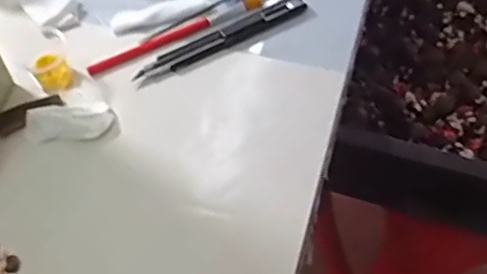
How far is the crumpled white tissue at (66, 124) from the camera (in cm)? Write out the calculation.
Endpoints: (25, 125), (116, 119)
Actual size ≈ 6.4 cm
Size in pixels = sqrt((116 - 25)^2 + (125 - 119)^2) = 91 px
Focal length ≈ 610 px
Depth = focal length * actual size / size in pixels = 610 * 6.4 / 91 = 42.9 cm
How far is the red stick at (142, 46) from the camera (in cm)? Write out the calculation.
Endpoints: (87, 73), (210, 19)
Actual size ≈ 10.0 cm
Size in pixels = sqrt((210 - 87)^2 + (73 - 19)^2) = 134 px
Depth = focal length * actual size / size in pixels = 610 * 10.0 / 134 = 45.5 cm
